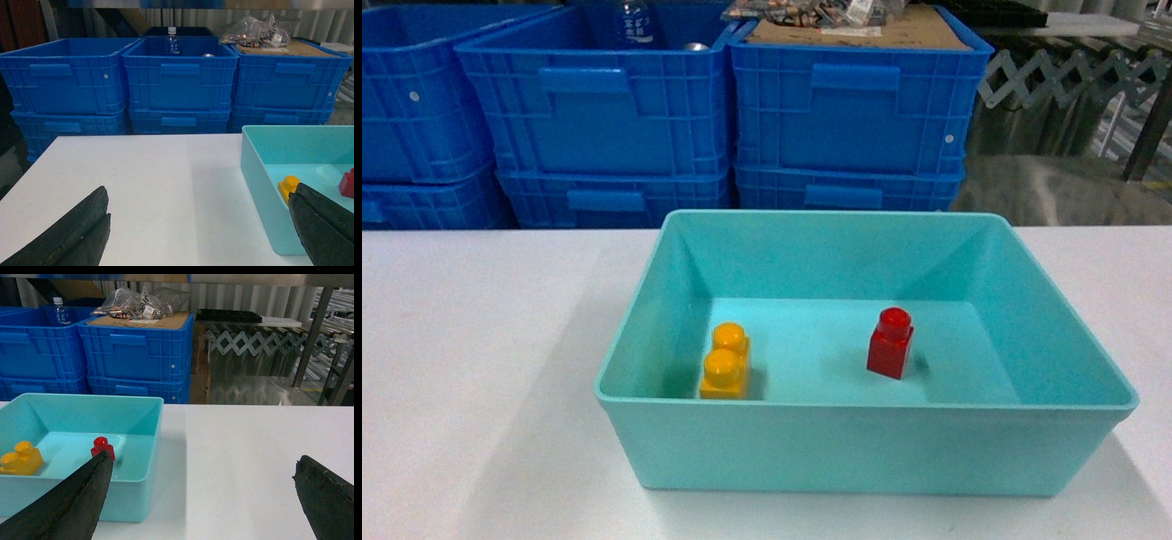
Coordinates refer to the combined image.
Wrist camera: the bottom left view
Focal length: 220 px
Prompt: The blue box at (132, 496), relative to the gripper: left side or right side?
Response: Left

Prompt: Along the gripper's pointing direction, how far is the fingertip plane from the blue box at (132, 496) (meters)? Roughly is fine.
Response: 0.13 meters

